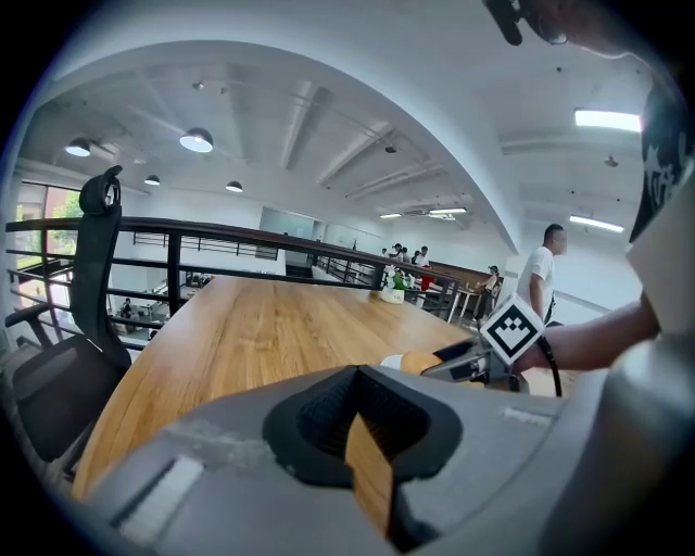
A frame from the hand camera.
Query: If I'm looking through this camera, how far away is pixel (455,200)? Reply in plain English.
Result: The depth of pixel (455,200) is 389.7 cm.
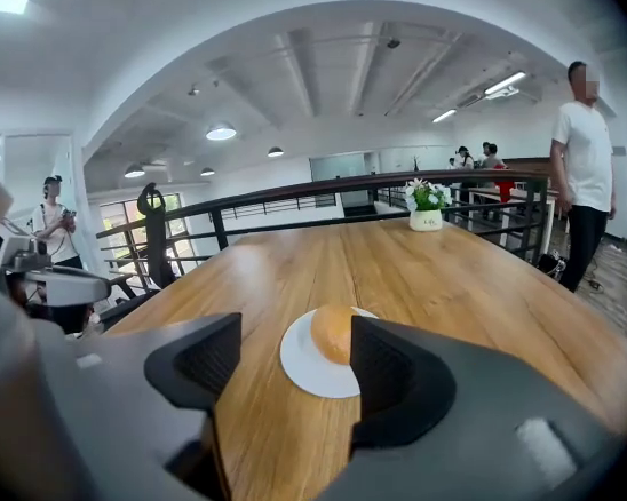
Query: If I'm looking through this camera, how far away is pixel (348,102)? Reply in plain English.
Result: The depth of pixel (348,102) is 441.6 cm.
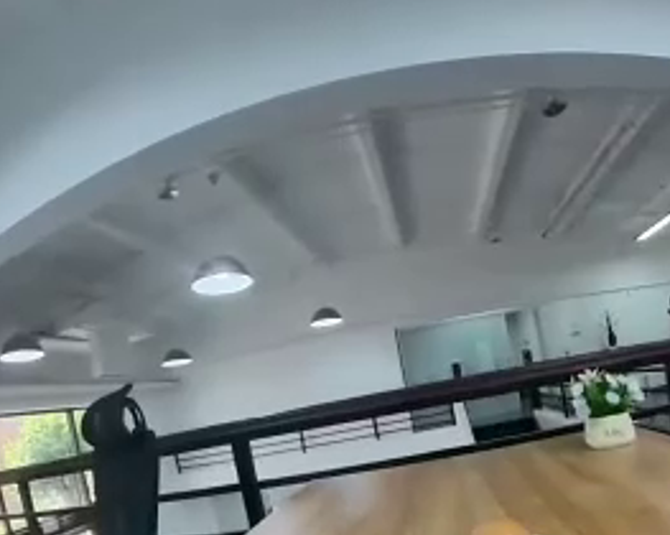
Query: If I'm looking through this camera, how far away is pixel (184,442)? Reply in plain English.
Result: The depth of pixel (184,442) is 132.2 cm.
